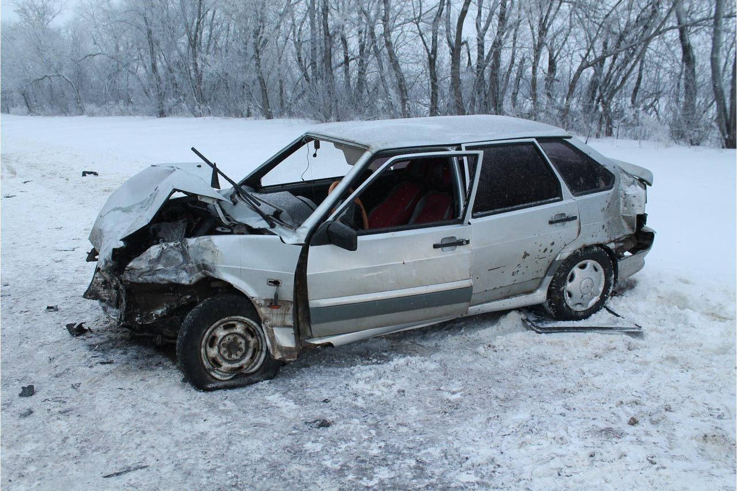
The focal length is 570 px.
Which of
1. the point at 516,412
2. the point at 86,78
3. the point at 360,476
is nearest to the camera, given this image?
the point at 360,476

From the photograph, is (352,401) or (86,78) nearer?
(352,401)

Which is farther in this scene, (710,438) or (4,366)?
(4,366)

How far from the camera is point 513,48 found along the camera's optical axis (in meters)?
16.2

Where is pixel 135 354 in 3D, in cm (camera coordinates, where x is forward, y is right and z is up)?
(406, -166, -78)

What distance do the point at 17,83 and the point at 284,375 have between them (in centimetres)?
4885

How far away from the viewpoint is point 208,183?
4.12 meters

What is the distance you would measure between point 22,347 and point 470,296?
3.27m

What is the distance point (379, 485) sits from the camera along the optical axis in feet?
9.10

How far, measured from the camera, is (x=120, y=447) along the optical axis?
303 centimetres

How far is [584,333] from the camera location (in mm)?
4348

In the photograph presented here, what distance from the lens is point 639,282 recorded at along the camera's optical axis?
17.0 ft

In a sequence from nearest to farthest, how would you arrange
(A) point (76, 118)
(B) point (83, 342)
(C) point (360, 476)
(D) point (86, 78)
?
1. (C) point (360, 476)
2. (B) point (83, 342)
3. (A) point (76, 118)
4. (D) point (86, 78)

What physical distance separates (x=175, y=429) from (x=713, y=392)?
323 cm

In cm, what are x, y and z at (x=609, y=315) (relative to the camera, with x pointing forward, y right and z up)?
(467, 197, -58)

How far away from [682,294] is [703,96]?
32.1ft

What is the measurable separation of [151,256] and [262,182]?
5.20ft

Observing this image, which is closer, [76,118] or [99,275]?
[99,275]

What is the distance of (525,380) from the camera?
12.3 ft

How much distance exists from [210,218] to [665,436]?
3.13m

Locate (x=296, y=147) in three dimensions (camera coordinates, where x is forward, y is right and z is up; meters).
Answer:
(4.80, -0.61, 0.82)

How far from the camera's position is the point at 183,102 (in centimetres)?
3189

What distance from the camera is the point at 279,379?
3.77m
